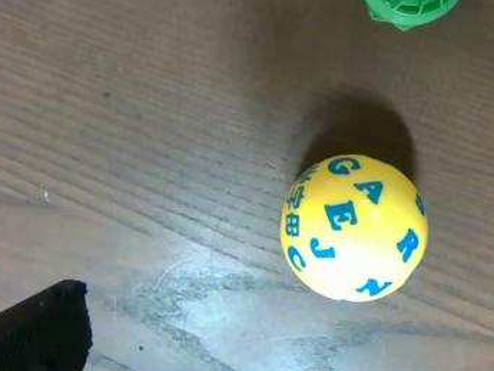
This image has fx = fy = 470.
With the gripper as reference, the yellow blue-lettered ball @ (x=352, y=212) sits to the right.
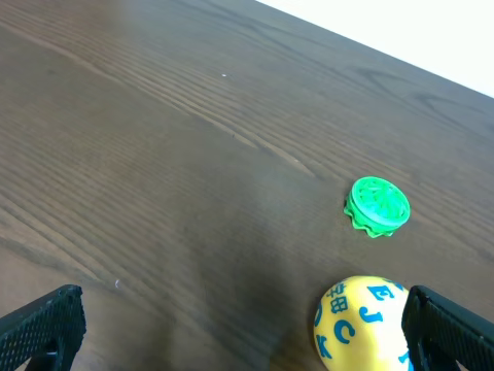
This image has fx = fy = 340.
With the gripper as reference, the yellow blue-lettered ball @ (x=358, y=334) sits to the right.
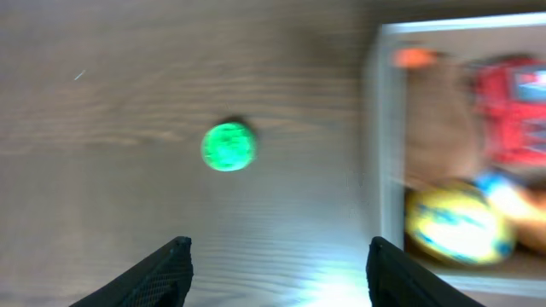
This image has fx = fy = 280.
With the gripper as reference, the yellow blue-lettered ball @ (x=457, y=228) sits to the right.
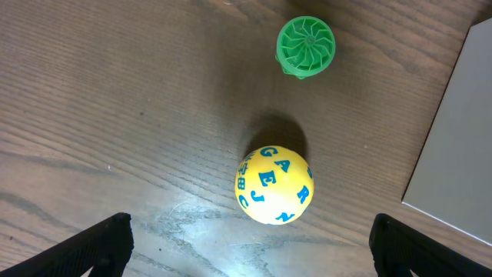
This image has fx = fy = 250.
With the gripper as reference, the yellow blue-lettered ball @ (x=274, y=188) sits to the right.
